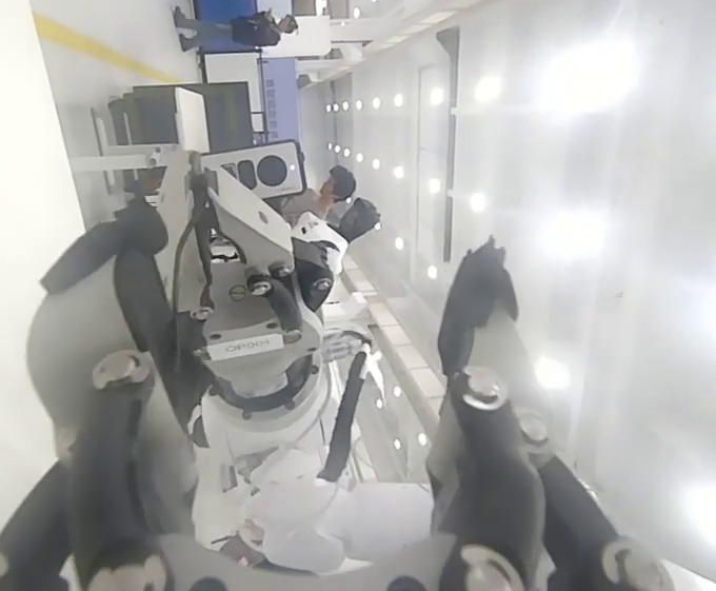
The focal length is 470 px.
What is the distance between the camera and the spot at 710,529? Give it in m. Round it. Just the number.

4.2

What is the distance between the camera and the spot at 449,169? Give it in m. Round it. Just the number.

6.5

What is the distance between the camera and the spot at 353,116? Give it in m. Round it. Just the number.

6.4

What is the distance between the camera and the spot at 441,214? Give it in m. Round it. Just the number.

6.6

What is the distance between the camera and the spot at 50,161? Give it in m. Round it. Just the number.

0.5

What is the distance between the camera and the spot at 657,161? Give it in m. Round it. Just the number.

4.1

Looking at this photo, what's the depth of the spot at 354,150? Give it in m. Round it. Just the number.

6.5

